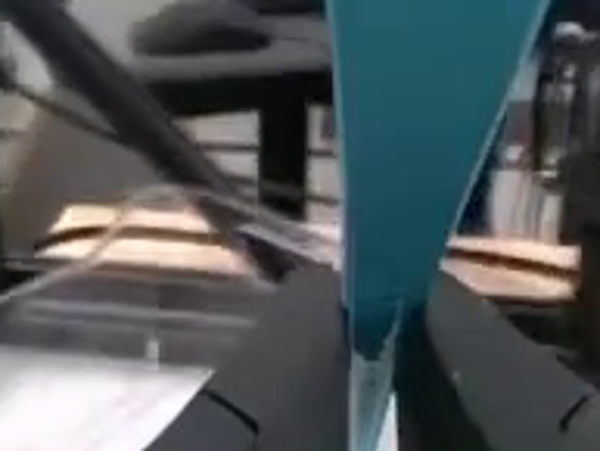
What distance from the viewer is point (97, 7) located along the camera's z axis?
3.223 feet

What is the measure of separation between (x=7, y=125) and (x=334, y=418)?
0.491 meters

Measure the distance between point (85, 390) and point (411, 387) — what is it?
1.524 ft

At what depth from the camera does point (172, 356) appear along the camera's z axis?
0.555 m

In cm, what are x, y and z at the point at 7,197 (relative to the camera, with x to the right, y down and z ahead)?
(-16.1, -1.6, 54.8)

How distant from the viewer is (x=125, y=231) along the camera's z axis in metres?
0.642

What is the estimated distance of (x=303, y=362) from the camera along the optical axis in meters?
0.082

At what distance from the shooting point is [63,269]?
1.967 feet

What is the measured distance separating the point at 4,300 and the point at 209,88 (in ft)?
1.018

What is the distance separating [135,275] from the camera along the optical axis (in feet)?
1.982

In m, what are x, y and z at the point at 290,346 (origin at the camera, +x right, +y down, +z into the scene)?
(-0.001, 0.010, 0.084)

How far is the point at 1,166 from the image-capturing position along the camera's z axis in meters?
0.536

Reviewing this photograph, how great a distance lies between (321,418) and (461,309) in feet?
0.084

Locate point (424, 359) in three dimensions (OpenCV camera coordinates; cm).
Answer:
(1.1, 1.1, 8.8)

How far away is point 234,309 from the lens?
571mm

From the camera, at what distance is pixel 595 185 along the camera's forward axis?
0.488 m
